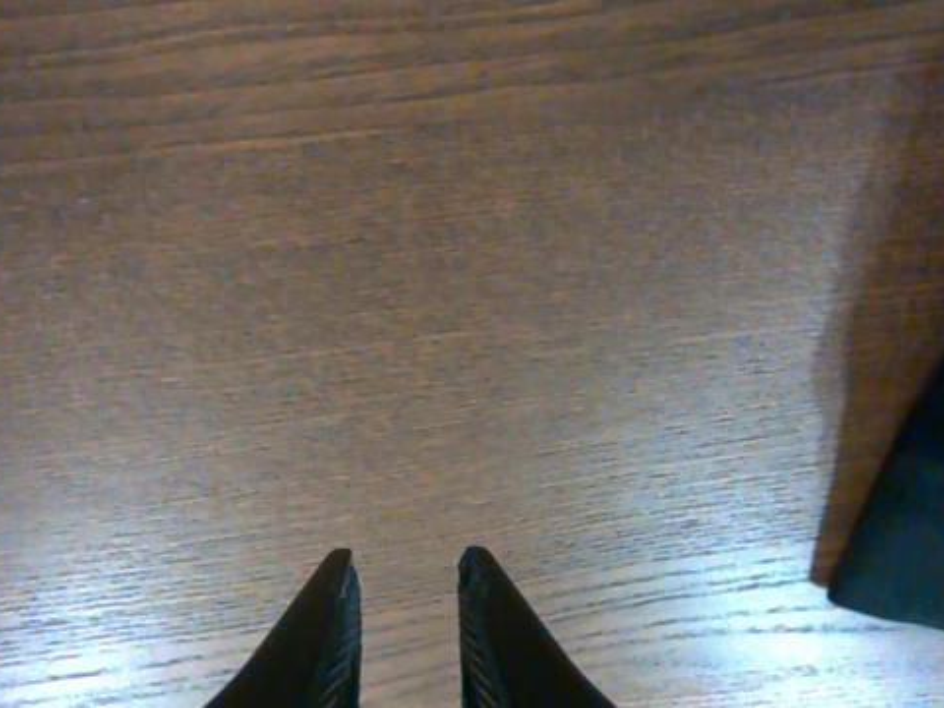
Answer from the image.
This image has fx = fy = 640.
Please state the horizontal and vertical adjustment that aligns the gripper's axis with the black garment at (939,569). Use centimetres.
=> Shift 15.4 centimetres to the right and 6.5 centimetres down.
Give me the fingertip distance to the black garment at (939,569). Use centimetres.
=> My estimate: 18.1 centimetres.
